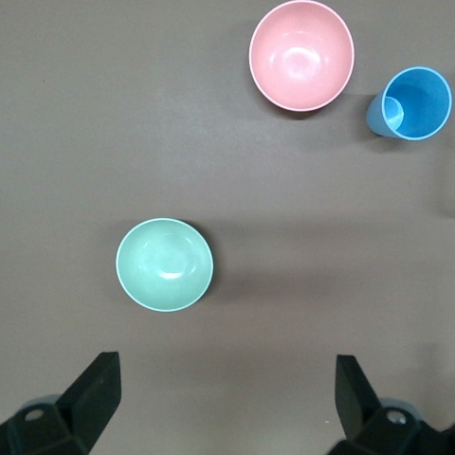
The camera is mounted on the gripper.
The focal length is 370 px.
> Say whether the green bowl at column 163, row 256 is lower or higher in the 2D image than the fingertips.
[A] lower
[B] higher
[B]
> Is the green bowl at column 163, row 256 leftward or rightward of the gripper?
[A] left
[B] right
[A]
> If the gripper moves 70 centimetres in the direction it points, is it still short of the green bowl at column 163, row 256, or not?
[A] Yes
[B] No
[B]
